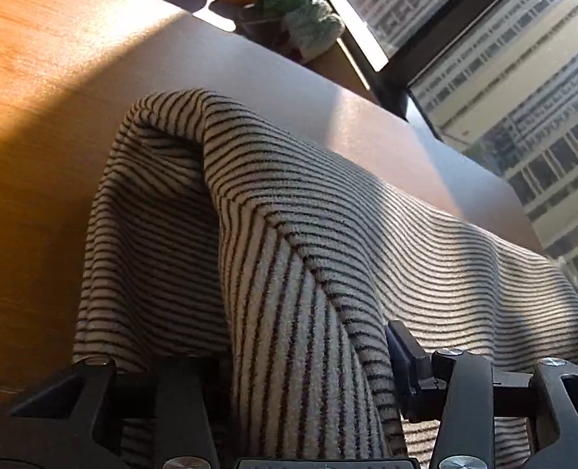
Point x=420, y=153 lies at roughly 41 centimeters from the camera.
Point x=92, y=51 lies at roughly 23 centimeters from the camera.
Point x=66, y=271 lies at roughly 16 centimeters from the camera.
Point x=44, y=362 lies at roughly 14 centimeters from the camera.
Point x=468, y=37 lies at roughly 120 centimeters from the camera.
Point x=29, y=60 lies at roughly 20 centimeters from the camera.
